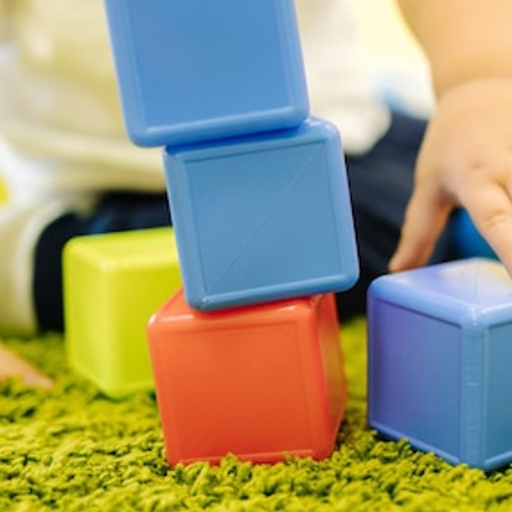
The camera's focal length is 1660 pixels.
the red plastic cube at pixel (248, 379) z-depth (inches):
25.9
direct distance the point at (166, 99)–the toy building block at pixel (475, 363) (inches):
6.1
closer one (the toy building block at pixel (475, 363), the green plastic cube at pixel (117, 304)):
toy building block
